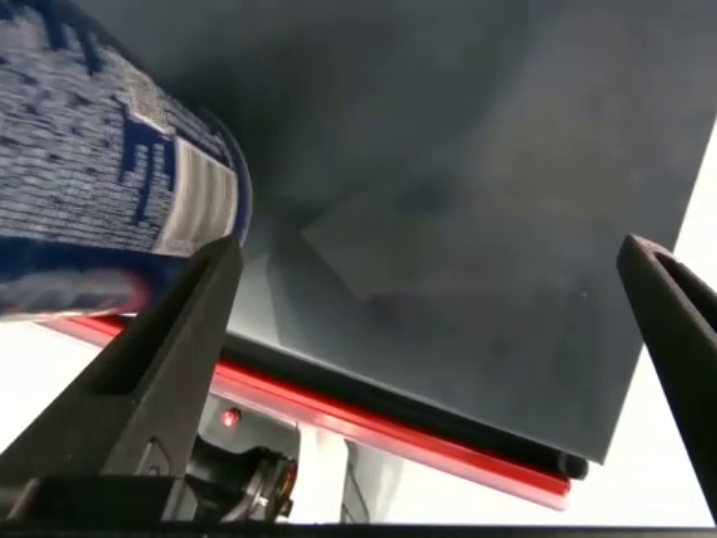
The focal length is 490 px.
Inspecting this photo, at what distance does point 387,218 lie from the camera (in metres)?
0.146

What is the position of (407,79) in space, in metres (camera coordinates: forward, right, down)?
(0.148, 0.015, -0.057)

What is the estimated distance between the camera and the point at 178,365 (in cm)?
8.8

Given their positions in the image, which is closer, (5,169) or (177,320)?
(5,169)

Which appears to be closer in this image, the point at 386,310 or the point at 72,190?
the point at 72,190

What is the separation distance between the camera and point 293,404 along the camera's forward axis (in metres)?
0.152

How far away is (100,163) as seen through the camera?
0.089 m

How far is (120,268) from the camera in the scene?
0.106m

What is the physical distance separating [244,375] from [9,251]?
86 millimetres

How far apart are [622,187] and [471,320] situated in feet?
0.194

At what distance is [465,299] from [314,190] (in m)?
0.055

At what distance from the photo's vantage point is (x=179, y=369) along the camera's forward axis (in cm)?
8.8

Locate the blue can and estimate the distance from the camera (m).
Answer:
[63,150], 0.081 m

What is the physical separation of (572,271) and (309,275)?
0.077 meters

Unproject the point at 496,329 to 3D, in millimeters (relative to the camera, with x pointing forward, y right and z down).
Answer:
(141, 40, 18)

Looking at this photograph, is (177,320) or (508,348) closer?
(177,320)

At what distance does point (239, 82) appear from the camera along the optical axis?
15.4 cm

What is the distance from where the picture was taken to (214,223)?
0.440 feet
